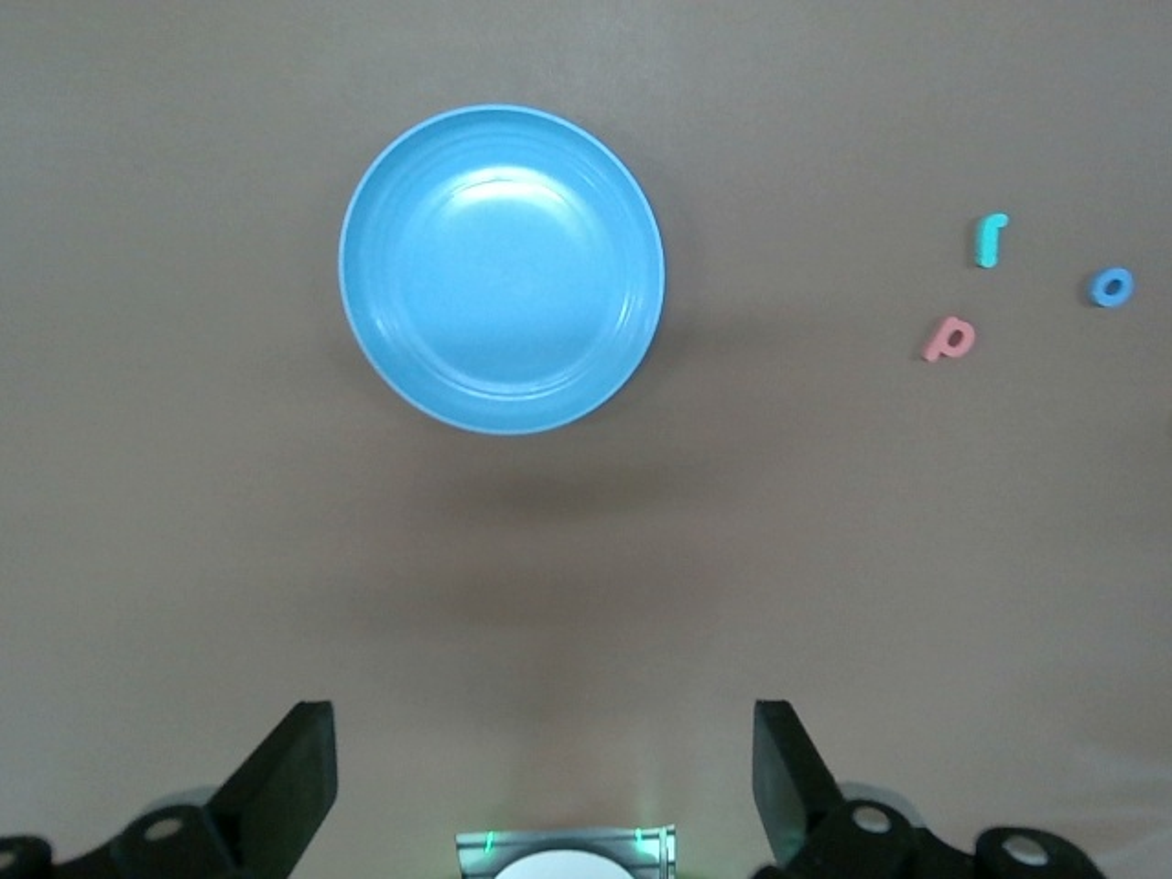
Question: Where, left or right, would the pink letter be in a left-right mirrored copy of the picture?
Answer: Left

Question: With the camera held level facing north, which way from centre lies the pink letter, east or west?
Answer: East

